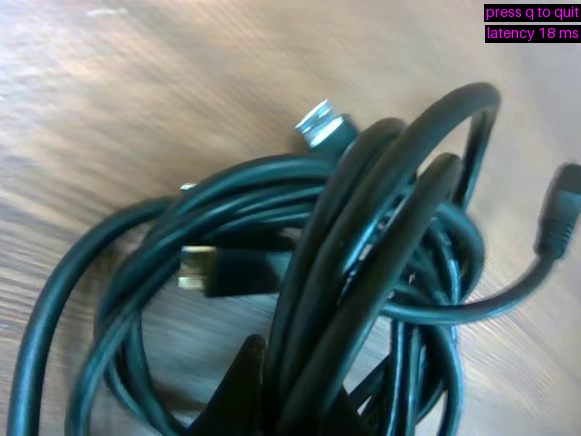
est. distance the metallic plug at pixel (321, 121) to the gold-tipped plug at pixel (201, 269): 6 cm
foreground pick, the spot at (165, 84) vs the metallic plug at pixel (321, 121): The spot at (165, 84)
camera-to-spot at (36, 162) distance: 9 cm
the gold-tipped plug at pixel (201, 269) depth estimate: 10 cm
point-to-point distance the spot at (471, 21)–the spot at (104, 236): 17 cm
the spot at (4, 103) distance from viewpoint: 9 cm
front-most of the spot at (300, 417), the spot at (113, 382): The spot at (300, 417)
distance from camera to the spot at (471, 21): 17 cm
